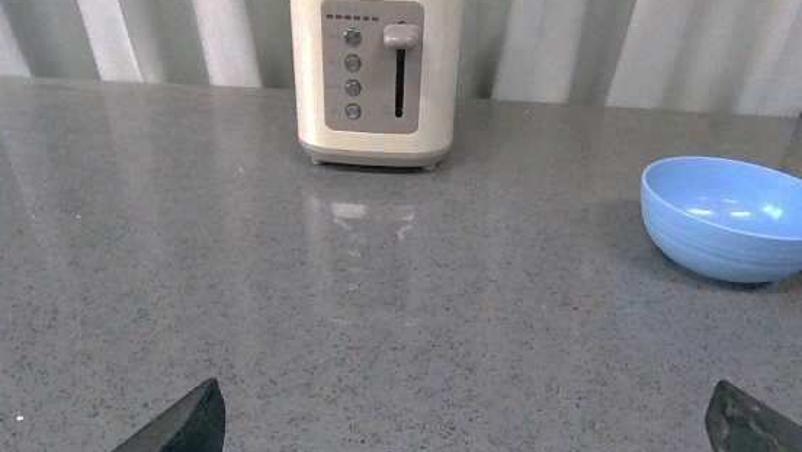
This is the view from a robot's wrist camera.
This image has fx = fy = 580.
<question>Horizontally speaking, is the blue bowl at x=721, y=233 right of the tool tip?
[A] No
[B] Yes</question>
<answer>[B]</answer>
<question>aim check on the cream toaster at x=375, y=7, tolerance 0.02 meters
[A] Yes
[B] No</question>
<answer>[B]</answer>
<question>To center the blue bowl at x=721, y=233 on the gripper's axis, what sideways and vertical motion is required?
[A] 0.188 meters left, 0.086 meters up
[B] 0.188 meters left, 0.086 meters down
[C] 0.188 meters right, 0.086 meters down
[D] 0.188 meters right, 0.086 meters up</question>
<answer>[C]</answer>
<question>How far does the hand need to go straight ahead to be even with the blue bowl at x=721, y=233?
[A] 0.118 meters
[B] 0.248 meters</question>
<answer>[B]</answer>
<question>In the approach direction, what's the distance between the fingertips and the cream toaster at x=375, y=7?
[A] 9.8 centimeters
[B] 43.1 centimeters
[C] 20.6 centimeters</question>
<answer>[B]</answer>
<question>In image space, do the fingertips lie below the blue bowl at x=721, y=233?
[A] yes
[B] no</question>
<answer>[A]</answer>
